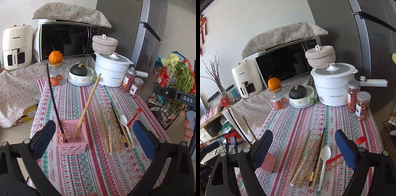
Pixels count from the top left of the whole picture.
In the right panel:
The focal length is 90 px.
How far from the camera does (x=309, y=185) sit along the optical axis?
0.607 ft

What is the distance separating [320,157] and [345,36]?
710mm

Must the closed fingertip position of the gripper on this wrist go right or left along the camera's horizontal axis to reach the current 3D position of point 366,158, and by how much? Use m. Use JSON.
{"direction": "right", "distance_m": 0.047}

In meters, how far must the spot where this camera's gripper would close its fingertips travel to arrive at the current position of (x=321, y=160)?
0.21

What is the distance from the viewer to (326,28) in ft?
2.04

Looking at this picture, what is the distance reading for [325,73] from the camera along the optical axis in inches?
16.08

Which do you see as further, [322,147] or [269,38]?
[269,38]

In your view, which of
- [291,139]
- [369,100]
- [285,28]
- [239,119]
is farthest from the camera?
[239,119]

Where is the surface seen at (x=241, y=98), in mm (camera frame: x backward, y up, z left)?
(-714, 3, 503)

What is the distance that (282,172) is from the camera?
0.25 m

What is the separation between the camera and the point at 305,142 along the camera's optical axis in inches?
13.07

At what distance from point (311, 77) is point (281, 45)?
1.134 ft

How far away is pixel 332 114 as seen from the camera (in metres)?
0.42

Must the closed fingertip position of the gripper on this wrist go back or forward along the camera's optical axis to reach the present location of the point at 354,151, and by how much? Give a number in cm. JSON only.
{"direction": "back", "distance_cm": 6.5}

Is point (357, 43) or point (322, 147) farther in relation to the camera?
point (357, 43)

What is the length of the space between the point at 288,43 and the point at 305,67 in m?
0.22

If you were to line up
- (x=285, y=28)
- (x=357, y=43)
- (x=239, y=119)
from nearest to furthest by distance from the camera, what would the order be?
(x=357, y=43) < (x=285, y=28) < (x=239, y=119)

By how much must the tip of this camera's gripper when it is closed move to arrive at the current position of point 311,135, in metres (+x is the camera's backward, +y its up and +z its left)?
(-0.229, -0.107, -0.046)

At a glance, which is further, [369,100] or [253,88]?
[253,88]

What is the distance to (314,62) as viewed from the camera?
0.46m

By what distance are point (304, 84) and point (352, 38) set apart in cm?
50.7

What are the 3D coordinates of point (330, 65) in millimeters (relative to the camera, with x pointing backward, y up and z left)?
(-417, 164, -154)

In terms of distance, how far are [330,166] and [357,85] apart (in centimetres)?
31.0

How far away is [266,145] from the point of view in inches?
3.52

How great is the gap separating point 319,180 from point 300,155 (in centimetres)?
12.2

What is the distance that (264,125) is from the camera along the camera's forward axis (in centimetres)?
48.7

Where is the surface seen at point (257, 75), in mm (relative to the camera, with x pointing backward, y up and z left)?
(-690, 189, 323)
